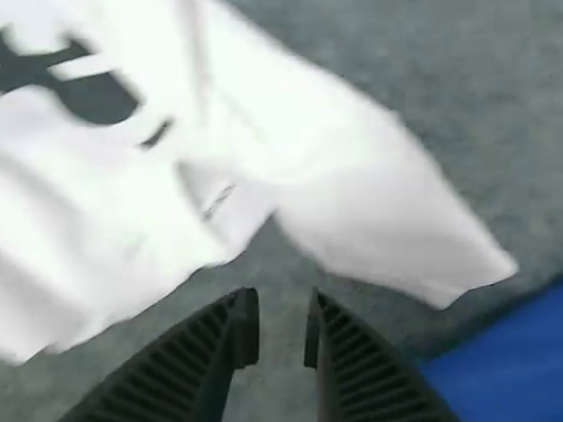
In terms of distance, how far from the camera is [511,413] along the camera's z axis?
0.261 metres

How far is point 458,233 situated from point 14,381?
22.3cm

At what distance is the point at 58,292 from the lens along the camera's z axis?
22.0 centimetres

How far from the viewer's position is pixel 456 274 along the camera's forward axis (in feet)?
0.886

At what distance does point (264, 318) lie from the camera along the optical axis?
0.811 ft

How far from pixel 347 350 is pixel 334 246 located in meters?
0.149

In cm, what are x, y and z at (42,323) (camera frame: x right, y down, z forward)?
(-10.4, 4.9, 22.0)

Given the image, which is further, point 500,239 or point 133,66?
point 500,239

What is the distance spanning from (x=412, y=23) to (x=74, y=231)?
7.58 inches

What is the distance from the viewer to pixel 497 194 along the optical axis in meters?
0.278

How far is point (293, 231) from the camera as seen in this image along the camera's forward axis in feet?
0.812

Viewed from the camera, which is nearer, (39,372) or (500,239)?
(39,372)

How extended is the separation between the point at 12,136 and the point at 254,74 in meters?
0.109

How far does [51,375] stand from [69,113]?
0.115m

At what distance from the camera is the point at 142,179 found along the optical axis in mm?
227

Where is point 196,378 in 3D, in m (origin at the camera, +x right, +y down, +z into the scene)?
(-0.016, 0.032, 0.097)

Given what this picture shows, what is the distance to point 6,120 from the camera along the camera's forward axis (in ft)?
0.690

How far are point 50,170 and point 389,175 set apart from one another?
0.519 ft

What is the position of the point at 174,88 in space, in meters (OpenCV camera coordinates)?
(-0.049, -0.055, 0.228)

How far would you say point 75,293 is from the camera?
222mm
